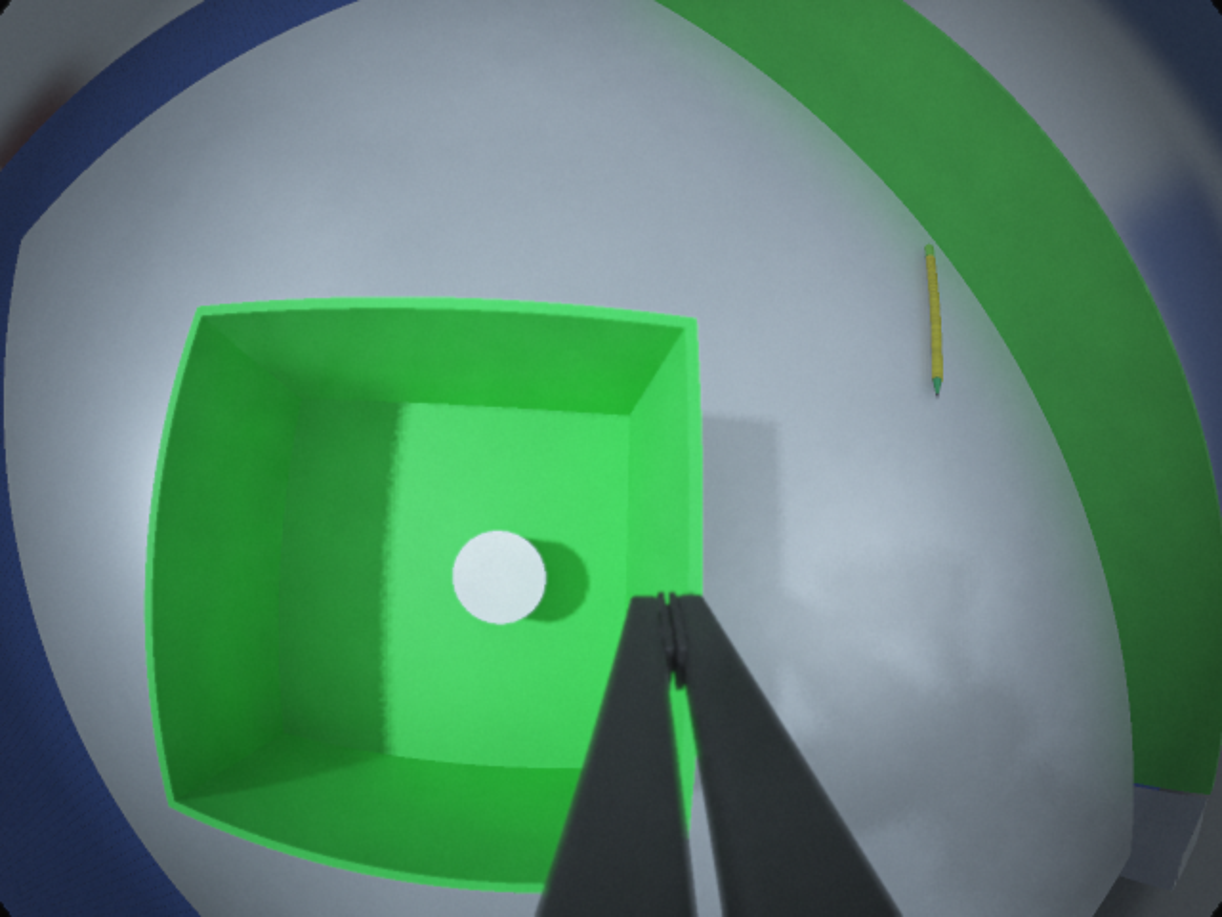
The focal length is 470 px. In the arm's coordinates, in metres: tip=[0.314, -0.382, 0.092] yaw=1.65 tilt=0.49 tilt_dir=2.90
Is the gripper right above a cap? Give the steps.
Cap: pixel (499, 577)
Where the gripper would land: (608, 589)
Gap right in the picture ≈ -0.039 m
Gap up in the picture ≈ 0.004 m
Picture right, in the arm's axes = (cos(yaw), sin(yaw)) = (cos(1.65), sin(1.65)) = (-0.079, 0.997)
Picture up, in the arm's axes = (-sin(yaw), cos(yaw)) = (-0.997, -0.079)
Move = gap right * picture right + gap up * picture up = -0.039 * (-0.079, 0.997) + 0.004 * (-0.997, -0.079) = (-0.001, -0.039) m
New position = tip + move = (0.314, -0.382) + (-0.001, -0.039) = (0.313, -0.421) m
Length of the move = sqrt((-0.001)^2 + (-0.039)^2) = 0.039 m
Lined up (within 0.02 m)? 0.039 >= 0.02, so no
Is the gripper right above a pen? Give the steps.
Pen: pixel (934, 319)
Where the gripper would land: (608, 589)
Gap right in the picture ≈ 0.201 m
Gap up in the picture ≈ 0.146 m
Picture right, in the arm's axes = (cos(yaw), sin(yaw)) = (cos(1.65), sin(1.65)) = (-0.079, 0.997)
Picture up, in the arm's axes = (-sin(yaw), cos(yaw)) = (-0.997, -0.079)
Move = gap right * picture right + gap up * picture up = 0.201 * (-0.079, 0.997) + 0.146 * (-0.997, -0.079) = (-0.161, 0.189) m
New position = tip + move = (0.314, -0.382) + (-0.161, 0.189) = (0.153, -0.193) m
Length of the move = sqrt((-0.161)^2 + 0.189^2) = 0.248 m
Lined up (within 0.02 m)? 0.248 >= 0.02, so no
